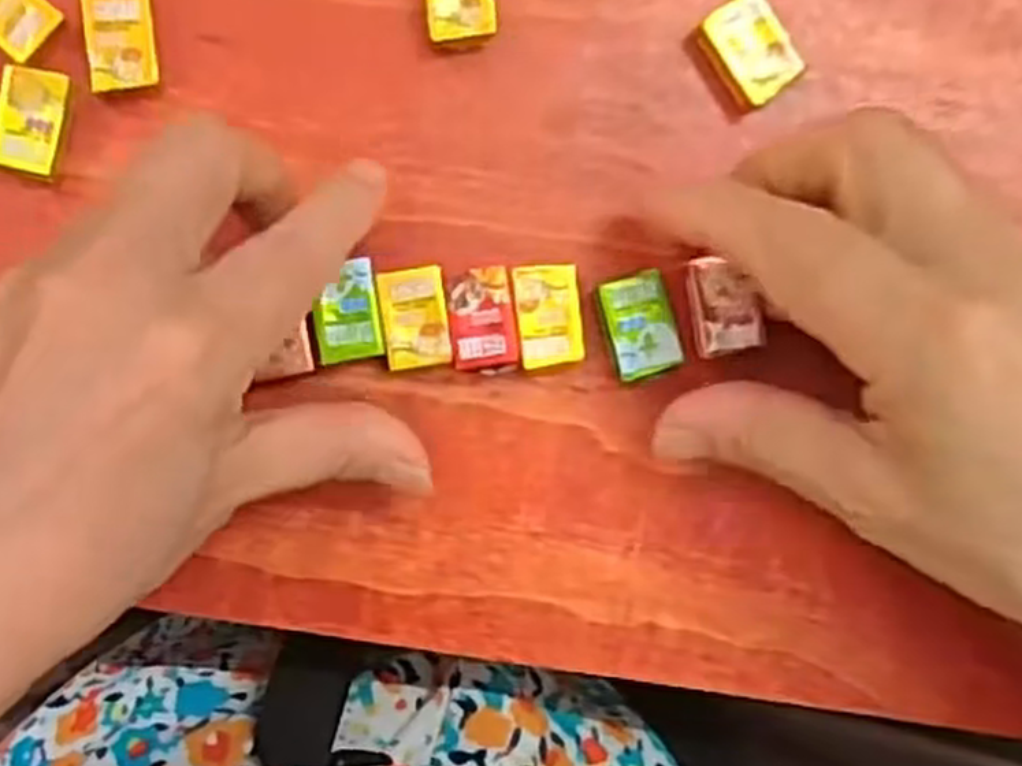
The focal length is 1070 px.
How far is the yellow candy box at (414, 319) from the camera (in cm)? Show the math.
Endpoints: (408, 267), (421, 370)
Actual size ≈ 2.7 cm
Size in pixels = √((421 - 408)² + (370 - 267)²) = 104 px
Depth = focal length × actual size / size in pixels = 1070 × 2.7 / 104 = 27.8 cm
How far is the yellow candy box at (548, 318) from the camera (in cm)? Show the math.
Endpoints: (543, 264), (554, 369)
Actual size ≈ 2.7 cm
Size in pixels = √((554 - 543)² + (369 - 264)²) = 106 px
Depth = focal length × actual size / size in pixels = 1070 × 2.7 / 106 = 27.3 cm
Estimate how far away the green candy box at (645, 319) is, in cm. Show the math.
Endpoints: (625, 276), (655, 378)
Actual size ≈ 2.7 cm
Size in pixels = √((655 - 625)² + (378 - 276)²) = 106 px
Depth = focal length × actual size / size in pixels = 1070 × 2.7 / 106 = 27.3 cm
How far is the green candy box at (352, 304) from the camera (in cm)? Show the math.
Endpoints: (349, 259), (363, 363)
Actual size ≈ 2.7 cm
Size in pixels = √((363 - 349)² + (363 - 259)²) = 105 px
Depth = focal length × actual size / size in pixels = 1070 × 2.7 / 105 = 27.5 cm
